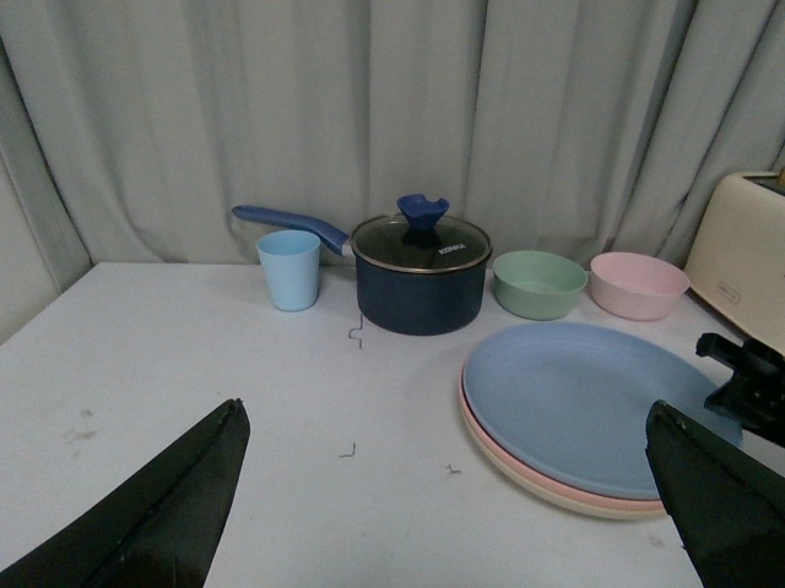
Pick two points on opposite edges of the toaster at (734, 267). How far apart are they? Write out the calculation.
Physical span ≈ 18.5 cm
Opposite edges: (734, 174), (734, 324)
Span in pixels = 324 - 174 = 150 px
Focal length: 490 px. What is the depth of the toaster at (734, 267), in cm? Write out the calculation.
Depth = focal length × physical span / span in pixels = 490 × 18.5 / 150 = 60.4 cm
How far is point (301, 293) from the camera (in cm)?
59.7
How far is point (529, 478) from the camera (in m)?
0.361
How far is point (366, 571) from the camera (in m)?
0.328
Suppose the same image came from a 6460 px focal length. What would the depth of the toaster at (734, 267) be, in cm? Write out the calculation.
Depth = focal length × physical span / span in pixels = 6460 × 18.5 / 150 = 796.7 cm
